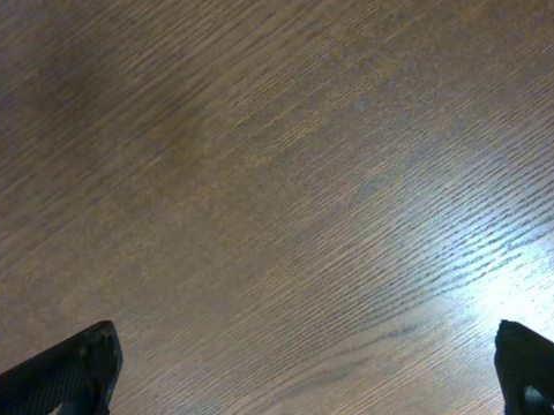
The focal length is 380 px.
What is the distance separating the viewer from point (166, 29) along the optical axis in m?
0.190

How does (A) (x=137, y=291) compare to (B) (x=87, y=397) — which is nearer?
(B) (x=87, y=397)

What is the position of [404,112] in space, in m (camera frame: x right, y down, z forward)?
(0.069, -0.051, 0.197)

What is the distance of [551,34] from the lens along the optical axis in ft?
0.621

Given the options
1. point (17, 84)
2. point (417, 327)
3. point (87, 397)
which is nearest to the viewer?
point (87, 397)

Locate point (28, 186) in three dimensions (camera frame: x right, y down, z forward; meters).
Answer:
(-0.132, -0.011, 0.206)

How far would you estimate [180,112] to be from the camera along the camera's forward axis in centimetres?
19.8

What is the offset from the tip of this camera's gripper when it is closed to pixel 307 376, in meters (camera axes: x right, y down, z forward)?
(0.013, 0.069, 0.134)

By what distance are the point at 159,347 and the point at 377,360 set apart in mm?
131

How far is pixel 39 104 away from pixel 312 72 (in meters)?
0.140

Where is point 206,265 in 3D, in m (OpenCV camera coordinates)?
(-0.040, 0.033, 0.215)

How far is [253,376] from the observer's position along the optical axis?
0.229 m

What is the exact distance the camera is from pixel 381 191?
0.206m

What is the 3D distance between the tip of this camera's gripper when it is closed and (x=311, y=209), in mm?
119

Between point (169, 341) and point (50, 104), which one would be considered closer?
point (50, 104)

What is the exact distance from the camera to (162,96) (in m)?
0.196

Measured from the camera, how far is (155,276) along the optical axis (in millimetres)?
216

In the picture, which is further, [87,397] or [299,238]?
[299,238]

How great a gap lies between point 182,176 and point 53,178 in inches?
2.67

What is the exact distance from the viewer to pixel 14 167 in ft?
0.668

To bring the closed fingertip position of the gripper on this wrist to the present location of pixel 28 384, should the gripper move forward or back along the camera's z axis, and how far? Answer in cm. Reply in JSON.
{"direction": "back", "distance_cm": 2.4}

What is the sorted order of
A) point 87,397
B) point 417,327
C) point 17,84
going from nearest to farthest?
point 87,397 < point 17,84 < point 417,327

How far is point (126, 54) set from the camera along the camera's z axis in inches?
7.58

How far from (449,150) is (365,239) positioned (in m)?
0.068

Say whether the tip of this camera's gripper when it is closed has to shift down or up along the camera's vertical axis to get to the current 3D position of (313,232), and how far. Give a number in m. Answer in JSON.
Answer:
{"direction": "up", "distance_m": 0.021}

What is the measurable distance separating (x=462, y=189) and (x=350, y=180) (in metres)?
0.065

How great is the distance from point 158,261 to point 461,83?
0.631 ft
